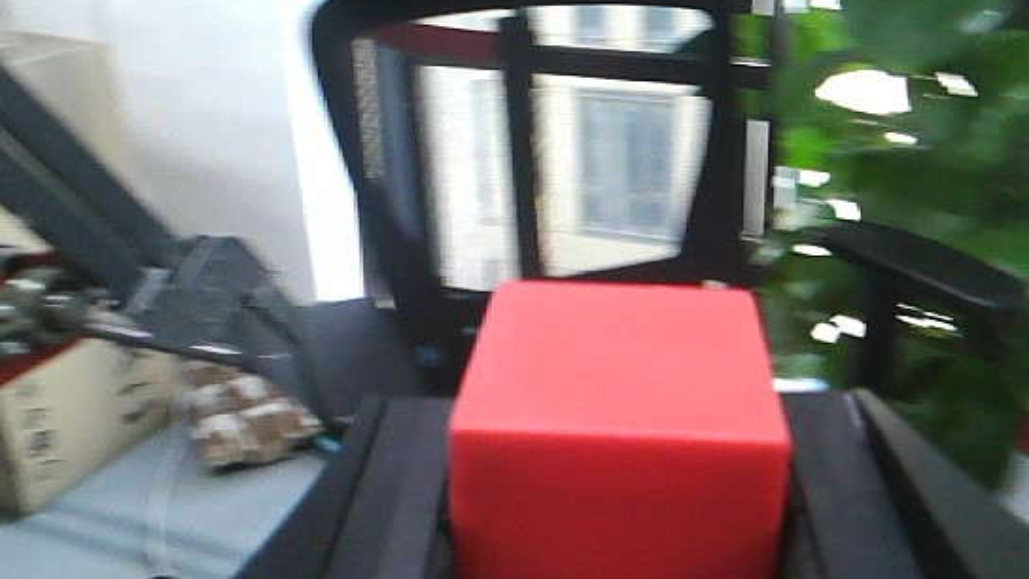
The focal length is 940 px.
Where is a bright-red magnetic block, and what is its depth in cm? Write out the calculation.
Position in the image: (619, 441)
Opposite edges: (451, 484), (785, 484)
Span in pixels = 785 - 451 = 334 px
Real span ≈ 3.0 cm
Distance = focal length · real span / span in pixels = 940 · 3.0 / 334 = 8.4 cm
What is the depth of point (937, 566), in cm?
7.7
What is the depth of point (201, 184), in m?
1.92
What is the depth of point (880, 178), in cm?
104.8
